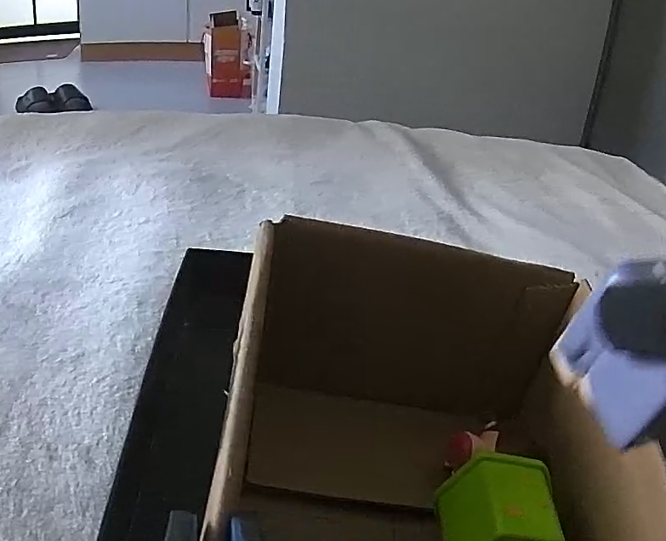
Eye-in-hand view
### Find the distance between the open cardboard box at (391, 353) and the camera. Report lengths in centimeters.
Around 29.1 centimeters.

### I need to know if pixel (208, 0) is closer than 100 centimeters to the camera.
Nope.

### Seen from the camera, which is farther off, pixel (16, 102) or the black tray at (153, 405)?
Pixel (16, 102), it's more distant.

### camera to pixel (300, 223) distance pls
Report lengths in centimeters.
About 25.7 centimeters.

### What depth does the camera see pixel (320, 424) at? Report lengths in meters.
Pixel (320, 424) sits about 0.289 meters away.

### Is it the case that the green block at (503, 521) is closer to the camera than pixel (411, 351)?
Yep.

